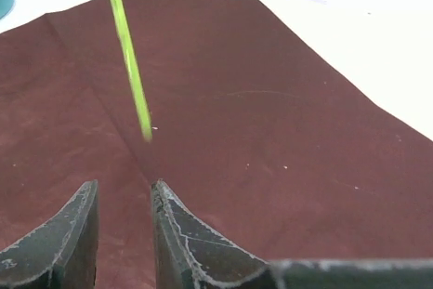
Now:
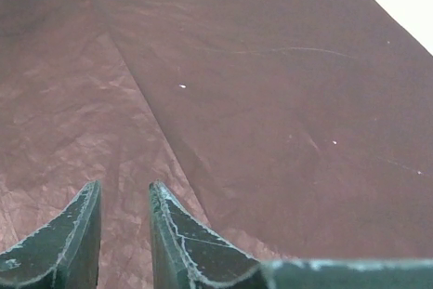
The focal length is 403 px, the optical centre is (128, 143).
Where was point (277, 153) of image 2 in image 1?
[237, 179]
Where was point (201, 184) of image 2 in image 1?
hidden
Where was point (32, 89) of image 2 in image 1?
[28, 137]
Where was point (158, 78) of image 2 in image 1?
[134, 122]
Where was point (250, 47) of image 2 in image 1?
[210, 93]
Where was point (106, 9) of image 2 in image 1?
[88, 68]
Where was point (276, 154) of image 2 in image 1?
[236, 180]
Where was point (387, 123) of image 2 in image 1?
[327, 149]
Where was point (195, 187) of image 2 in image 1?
hidden
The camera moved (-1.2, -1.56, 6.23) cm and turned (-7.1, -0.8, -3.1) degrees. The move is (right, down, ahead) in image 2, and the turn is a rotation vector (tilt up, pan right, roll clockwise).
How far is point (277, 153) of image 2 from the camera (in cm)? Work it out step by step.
Same point in image 1: (237, 179)
Lens distortion: small
With the camera's turn undone = (237, 179) rotated by (7.1, 0.8, 3.1) degrees = (242, 135)
Parallax in x = 242 - 277 = -35 px
Pixels from centre = 242 - 128 = 114 px
Depth = (focal length · move right - pixels from centre · move ahead) / parallax = (403 · (-1.2) - 114 · 6.23) / (-35) = (-483.6 - 710.22) / (-35) = -1193.82 / (-35) = 34.1 cm
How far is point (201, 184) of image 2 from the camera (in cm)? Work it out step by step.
Same point in image 1: hidden, so can't triangulate
Estimated depth ≈ 32.5 cm
